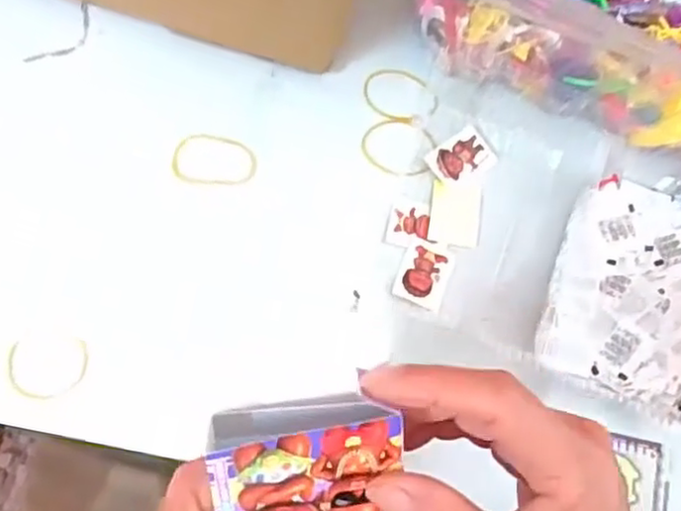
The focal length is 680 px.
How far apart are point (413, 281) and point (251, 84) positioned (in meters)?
0.160

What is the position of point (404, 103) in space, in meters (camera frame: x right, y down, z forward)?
(0.041, -0.099, 0.441)

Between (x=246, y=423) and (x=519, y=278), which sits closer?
(x=246, y=423)

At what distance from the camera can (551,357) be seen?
0.413 m

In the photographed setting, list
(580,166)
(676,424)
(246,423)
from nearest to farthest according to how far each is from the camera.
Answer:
1. (246,423)
2. (676,424)
3. (580,166)

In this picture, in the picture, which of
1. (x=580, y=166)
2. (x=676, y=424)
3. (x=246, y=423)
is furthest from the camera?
(x=580, y=166)

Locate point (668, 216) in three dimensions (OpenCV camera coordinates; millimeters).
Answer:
(210, -25, 436)

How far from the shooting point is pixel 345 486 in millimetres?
235

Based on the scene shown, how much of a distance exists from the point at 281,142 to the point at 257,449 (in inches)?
9.64

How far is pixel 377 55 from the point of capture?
0.439 metres

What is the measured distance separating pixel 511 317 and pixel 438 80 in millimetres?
160

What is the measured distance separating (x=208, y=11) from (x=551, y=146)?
23.3 cm

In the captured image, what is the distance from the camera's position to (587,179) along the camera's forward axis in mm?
439

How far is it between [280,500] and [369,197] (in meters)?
0.232

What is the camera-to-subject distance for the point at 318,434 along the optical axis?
223 mm

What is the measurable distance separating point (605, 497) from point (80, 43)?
37.8cm

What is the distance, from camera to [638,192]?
44.4 cm

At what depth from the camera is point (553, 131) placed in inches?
17.35

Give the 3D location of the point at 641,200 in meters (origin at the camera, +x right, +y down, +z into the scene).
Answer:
(0.196, -0.036, 0.443)

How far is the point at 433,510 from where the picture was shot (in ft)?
0.749

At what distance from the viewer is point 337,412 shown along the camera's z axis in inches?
9.19

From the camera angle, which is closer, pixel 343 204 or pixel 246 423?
pixel 246 423
